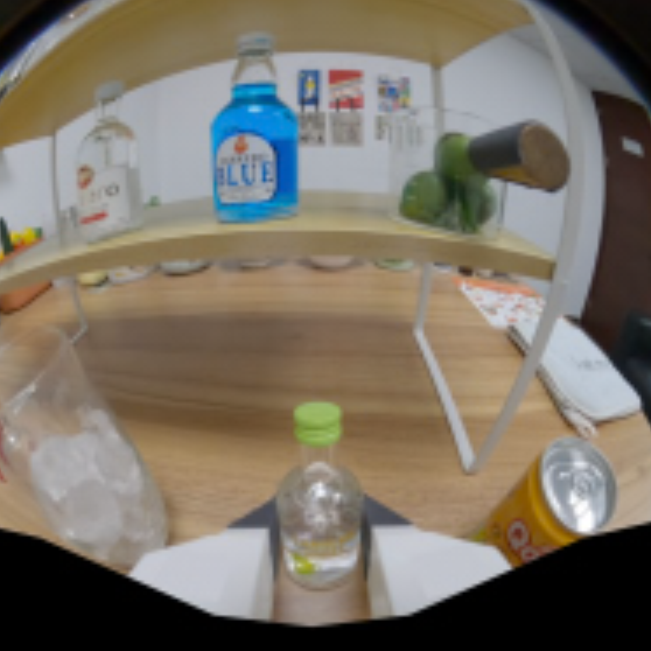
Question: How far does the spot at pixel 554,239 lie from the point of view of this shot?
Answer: 180.9 cm

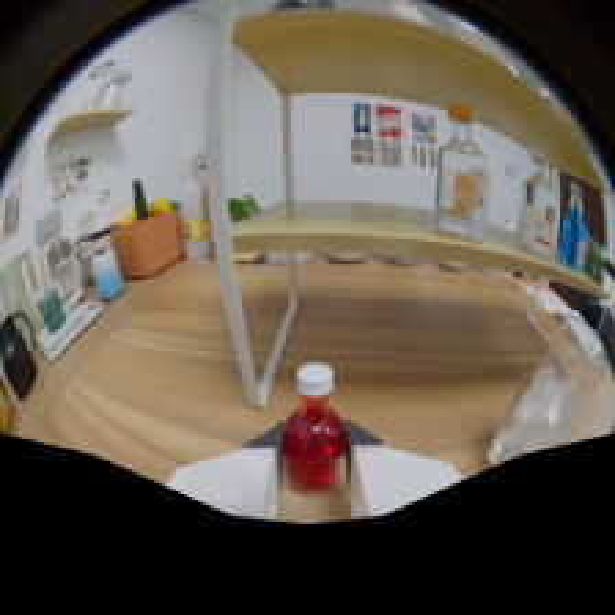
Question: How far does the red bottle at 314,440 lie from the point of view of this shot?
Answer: 11.1 cm

